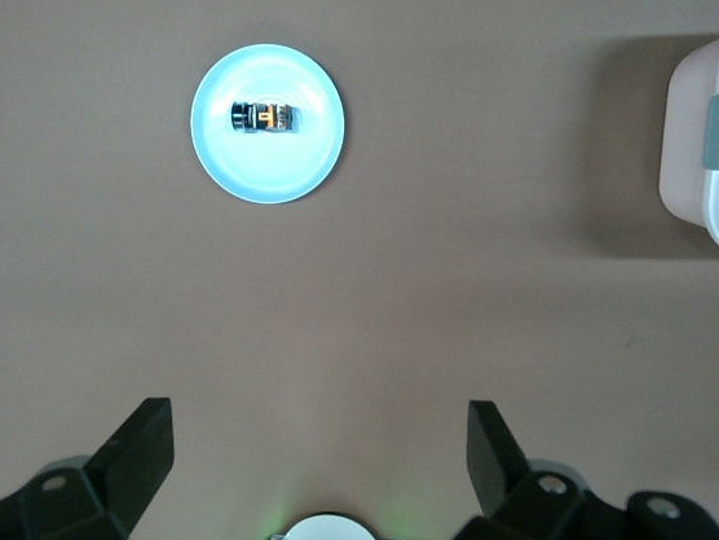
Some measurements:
**Before I do anything, I need to know how wide the light blue plate @ column 263, row 167 is. In millimeters, please.**
182 mm

**Tell me the distance from the viewpoint to the light blue plate @ column 263, row 167. In millimeters, please.**
615 mm

